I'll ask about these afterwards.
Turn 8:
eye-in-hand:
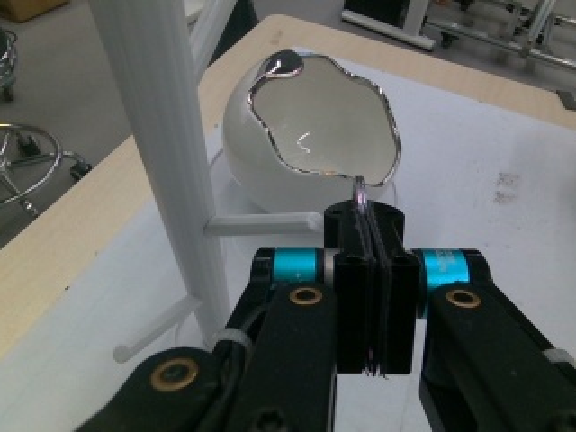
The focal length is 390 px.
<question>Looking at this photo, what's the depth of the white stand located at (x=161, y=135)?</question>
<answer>approx. 11.6 centimeters</answer>
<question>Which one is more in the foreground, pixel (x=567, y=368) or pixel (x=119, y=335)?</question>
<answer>pixel (x=567, y=368)</answer>
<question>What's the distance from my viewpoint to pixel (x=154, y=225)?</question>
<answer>approx. 32.2 centimeters</answer>
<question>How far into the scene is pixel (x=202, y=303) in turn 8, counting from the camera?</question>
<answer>approx. 19.3 centimeters</answer>
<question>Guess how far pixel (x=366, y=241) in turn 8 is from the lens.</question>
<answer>approx. 9.0 centimeters</answer>
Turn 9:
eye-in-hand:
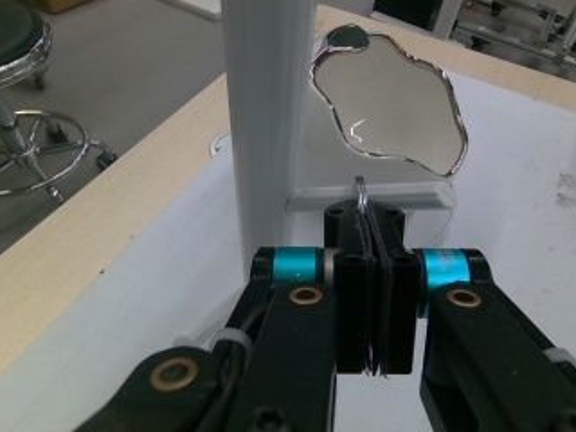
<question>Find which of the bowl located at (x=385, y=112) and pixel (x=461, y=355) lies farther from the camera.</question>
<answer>the bowl located at (x=385, y=112)</answer>
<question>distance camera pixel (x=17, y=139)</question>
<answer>approx. 98.8 centimeters</answer>
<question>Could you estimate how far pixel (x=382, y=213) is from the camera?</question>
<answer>approx. 10.3 centimeters</answer>
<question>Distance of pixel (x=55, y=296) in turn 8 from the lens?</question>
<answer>approx. 29.8 centimeters</answer>
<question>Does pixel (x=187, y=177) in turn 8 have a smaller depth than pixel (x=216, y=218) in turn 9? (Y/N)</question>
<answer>Y</answer>
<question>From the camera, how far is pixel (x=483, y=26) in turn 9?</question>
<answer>approx. 192.3 centimeters</answer>
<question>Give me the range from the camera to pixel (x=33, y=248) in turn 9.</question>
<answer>approx. 29.0 centimeters</answer>
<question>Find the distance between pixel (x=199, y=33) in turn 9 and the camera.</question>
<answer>approx. 169.6 centimeters</answer>
